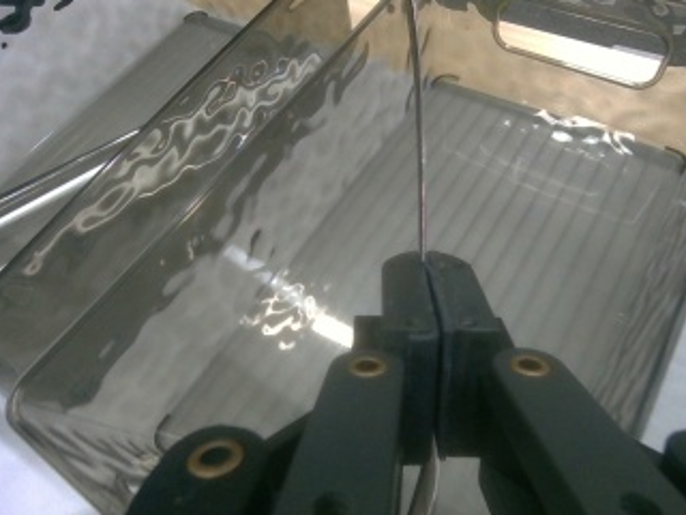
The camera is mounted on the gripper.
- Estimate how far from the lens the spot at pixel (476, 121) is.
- That's 262 mm.
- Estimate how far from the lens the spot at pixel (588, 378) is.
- That's 183 mm.
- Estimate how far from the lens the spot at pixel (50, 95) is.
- That's 303 mm.
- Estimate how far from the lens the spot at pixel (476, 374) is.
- That's 75 mm.
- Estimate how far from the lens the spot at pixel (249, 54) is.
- That's 219 mm.
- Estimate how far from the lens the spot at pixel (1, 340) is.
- That's 176 mm.
